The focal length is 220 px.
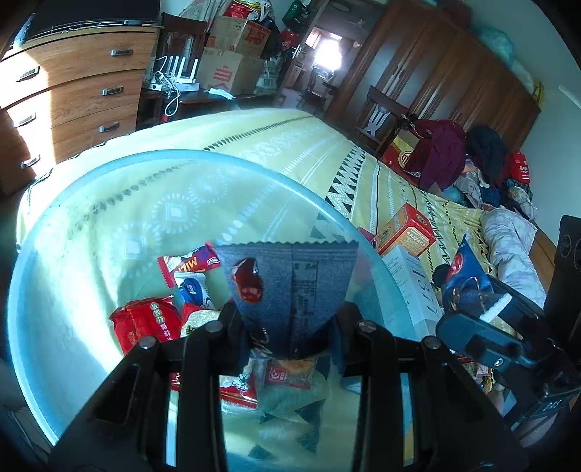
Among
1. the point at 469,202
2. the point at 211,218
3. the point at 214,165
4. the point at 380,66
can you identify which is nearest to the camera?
the point at 214,165

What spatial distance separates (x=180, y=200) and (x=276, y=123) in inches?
25.17

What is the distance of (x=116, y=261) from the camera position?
202 mm

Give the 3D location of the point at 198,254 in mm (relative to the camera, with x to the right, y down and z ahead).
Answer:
(-108, 29, 256)

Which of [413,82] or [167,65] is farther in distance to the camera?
[413,82]

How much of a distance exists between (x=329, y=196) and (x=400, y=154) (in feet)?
4.42

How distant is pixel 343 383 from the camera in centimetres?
23.0

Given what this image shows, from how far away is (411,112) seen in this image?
1.59m

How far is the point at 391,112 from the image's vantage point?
1.62 metres

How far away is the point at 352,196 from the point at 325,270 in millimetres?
609

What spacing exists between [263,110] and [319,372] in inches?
37.33

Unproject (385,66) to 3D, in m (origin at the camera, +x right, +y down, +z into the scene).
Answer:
(0.892, -1.483, 1.456)

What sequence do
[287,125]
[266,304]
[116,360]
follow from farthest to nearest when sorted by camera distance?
[287,125]
[116,360]
[266,304]

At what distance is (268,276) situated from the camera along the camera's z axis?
75 millimetres

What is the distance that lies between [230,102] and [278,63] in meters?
0.85

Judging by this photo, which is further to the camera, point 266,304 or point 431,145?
point 431,145

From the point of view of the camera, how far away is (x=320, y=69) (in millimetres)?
1789

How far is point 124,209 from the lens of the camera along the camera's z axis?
0.834 feet

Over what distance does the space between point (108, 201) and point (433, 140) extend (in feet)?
6.11

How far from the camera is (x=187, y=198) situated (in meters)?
0.34

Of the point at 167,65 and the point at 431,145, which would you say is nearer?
the point at 167,65

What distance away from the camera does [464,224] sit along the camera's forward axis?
111.3 centimetres

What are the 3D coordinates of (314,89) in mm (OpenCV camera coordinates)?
(285, -1423, 1921)
